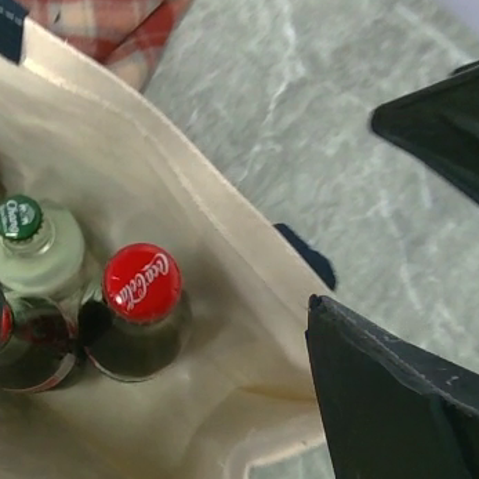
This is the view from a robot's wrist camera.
Find which of the red cap seen at x=141, y=276 and the canvas bag seen at x=119, y=474 lies farther from the camera.
The canvas bag is further.
Could a parallel gripper set to 0.04 metres close around the red cap seen at x=141, y=276? True or false?
True
